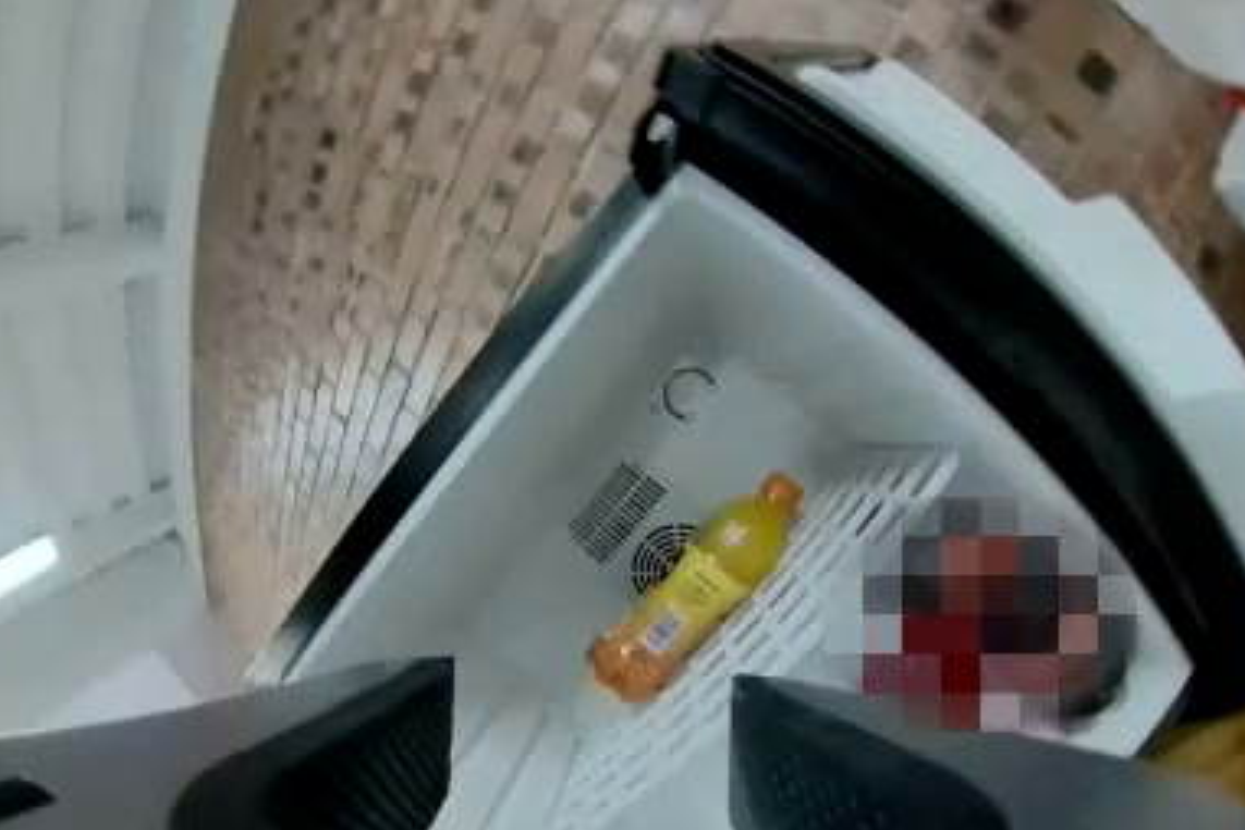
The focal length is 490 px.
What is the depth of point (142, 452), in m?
1.930
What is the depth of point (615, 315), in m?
0.270
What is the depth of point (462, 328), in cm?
83.5
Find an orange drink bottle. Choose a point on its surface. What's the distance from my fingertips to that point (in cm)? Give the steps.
Where the fingertips would meet: pixel (558, 657), depth ≈ 10.7 cm
Orange drink bottle: pixel (697, 583), depth ≈ 34.9 cm
Ahead = object depth − fingertip depth = 34.9 − 10.7 = 24.2 cm
Right of the fingertips ≈ 8.7 cm
Down from the fingertips ≈ 6.3 cm
Total distance = √(ahead² + right² + down²) = √(24.2² + 8.7² + 6.3²) = 26.5 cm
